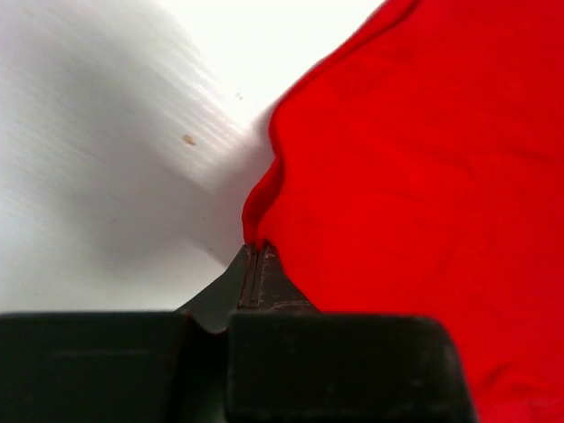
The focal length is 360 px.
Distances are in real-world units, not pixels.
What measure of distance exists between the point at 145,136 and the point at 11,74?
0.171 feet

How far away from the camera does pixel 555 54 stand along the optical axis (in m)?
0.182

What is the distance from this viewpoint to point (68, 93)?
0.138 metres

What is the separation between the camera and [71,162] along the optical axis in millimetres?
151

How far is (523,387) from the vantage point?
34.9 centimetres

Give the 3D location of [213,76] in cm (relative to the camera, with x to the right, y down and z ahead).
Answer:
(-2.9, -5.7, 14.8)

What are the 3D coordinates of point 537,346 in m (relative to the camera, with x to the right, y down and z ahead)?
(0.234, 0.124, 0.328)

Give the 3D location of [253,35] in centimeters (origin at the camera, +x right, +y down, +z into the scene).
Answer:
(-1.2, -7.2, 14.4)

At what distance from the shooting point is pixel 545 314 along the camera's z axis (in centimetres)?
30.4

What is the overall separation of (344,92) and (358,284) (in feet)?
0.418

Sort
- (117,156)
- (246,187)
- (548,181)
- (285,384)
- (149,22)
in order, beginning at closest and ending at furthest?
(285,384)
(149,22)
(117,156)
(246,187)
(548,181)

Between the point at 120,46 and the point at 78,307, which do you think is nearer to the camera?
the point at 120,46

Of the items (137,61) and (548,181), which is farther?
(548,181)

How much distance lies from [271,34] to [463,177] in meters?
0.140

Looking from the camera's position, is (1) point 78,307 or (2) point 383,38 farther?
(1) point 78,307

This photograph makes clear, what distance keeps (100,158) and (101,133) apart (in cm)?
1.2

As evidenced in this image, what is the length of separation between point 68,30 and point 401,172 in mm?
167

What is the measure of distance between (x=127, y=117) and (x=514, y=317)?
1.071 feet

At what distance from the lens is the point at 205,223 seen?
18.3cm

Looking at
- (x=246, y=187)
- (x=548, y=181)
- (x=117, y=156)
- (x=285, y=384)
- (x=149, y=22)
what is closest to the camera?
(x=285, y=384)

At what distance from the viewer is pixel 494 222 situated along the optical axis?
238 millimetres

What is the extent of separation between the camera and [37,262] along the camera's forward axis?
0.563 ft

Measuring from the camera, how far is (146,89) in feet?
0.474
